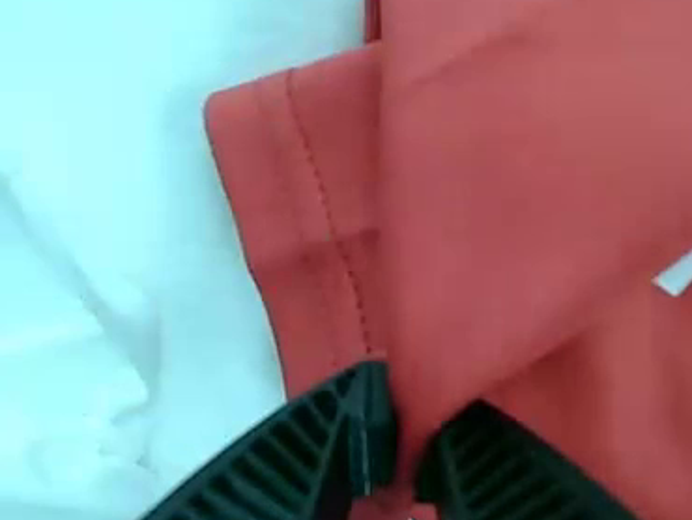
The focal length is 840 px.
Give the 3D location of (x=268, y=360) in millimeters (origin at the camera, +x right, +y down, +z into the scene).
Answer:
(-17, 22, 188)

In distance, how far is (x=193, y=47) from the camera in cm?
17.0

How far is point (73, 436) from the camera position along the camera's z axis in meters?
0.186

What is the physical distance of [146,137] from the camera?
17.7 cm

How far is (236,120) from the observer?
0.510 feet

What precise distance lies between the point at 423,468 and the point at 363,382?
0.016 m

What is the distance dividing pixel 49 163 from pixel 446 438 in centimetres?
10.8

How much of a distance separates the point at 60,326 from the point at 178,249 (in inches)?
1.16

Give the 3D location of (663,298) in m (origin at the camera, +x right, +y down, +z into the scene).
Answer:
(0.067, 0.008, 0.173)

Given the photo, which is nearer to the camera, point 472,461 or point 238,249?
point 472,461

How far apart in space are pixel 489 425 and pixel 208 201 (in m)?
0.087

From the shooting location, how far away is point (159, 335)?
190mm

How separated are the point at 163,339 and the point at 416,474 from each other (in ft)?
0.270

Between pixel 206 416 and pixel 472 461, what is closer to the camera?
pixel 472 461

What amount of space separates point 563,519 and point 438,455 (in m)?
0.026

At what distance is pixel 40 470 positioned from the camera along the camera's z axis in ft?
0.603

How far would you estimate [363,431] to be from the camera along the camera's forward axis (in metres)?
0.117

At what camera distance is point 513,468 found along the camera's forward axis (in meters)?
0.104

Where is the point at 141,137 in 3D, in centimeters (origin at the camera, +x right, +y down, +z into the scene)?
(-4.1, -2.5, 17.7)

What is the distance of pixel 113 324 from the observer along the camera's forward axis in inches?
7.37
